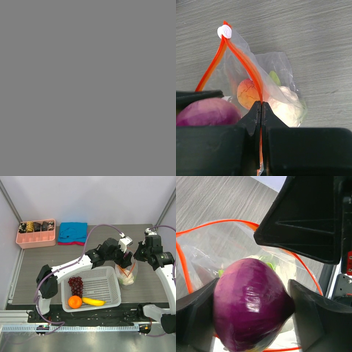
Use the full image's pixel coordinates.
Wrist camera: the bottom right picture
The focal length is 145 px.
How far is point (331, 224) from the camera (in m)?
0.092
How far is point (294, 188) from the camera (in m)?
0.090
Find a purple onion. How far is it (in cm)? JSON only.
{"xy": [249, 302], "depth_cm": 9.9}
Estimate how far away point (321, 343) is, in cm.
7.8
